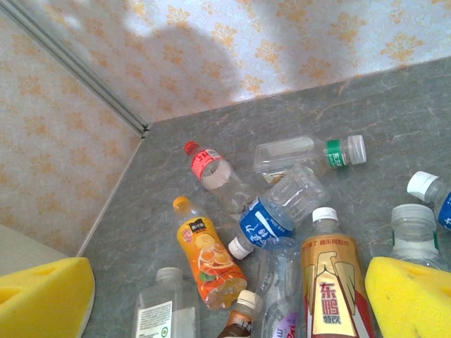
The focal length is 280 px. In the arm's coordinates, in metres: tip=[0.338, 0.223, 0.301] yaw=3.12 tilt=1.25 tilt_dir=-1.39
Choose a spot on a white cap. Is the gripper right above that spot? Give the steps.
White cap: pixel (418, 184)
Going straight down, the gripper lands: below the picture
Offset right in the picture ≈ 0.108 m
Offset up in the picture ≈ 0.154 m
Picture right, in the arm's axes = (cos(yaw), sin(yaw)) = (cos(3.12), sin(3.12)) = (-1.000, 0.022)
Picture up, in the arm's axes = (-sin(yaw), cos(yaw)) = (-0.022, -1.000)
Move = offset right · picture right + offset up · picture up = 0.108 · (-1.000, 0.022) + 0.154 · (-0.022, -1.000) = (-0.111, -0.152) m
New position = tip + move = (0.338, 0.223) + (-0.111, -0.152) = (0.227, 0.071) m
Length of the move = √((-0.111)² + (-0.152)²) = 0.188 m
Lined up (within 0.02 m)? 0.188 ≥ 0.02, so no
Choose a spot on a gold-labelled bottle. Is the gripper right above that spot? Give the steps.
Gold-labelled bottle: pixel (335, 299)
Going straight down, the gripper lands: below the picture
Offset right in the picture ≈ -0.008 m
Offset up in the picture ≈ 0.046 m
Picture right, in the arm's axes = (cos(yaw), sin(yaw)) = (cos(3.12), sin(3.12)) = (-1.000, 0.022)
Picture up, in the arm's axes = (-sin(yaw), cos(yaw)) = (-0.022, -1.000)
Move = offset right · picture right + offset up · picture up = -0.008 · (-1.000, 0.022) + 0.046 · (-0.022, -1.000) = (0.007, -0.046) m
New position = tip + move = (0.338, 0.223) + (0.007, -0.046) = (0.345, 0.177) m
Length of the move = √(0.007² + (-0.046)²) = 0.047 m
Lined up (within 0.02 m)? 0.047 ≥ 0.02, so no
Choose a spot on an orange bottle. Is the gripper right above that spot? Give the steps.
Orange bottle: pixel (220, 278)
Going straight down, the gripper lands: below the picture
Offset right in the picture ≈ -0.144 m
Offset up in the picture ≈ 0.093 m
Picture right, in the arm's axes = (cos(yaw), sin(yaw)) = (cos(3.12), sin(3.12)) = (-1.000, 0.022)
Picture up, in the arm's axes = (-sin(yaw), cos(yaw)) = (-0.022, -1.000)
Move = offset right · picture right + offset up · picture up = -0.144 · (-1.000, 0.022) + 0.093 · (-0.022, -1.000) = (0.142, -0.096) m
New position = tip + move = (0.338, 0.223) + (0.142, -0.096) = (0.480, 0.127) m
Length of the move = √(0.142² + (-0.096)²) = 0.171 m
Lined up (within 0.02 m)? 0.171 ≥ 0.02, so no
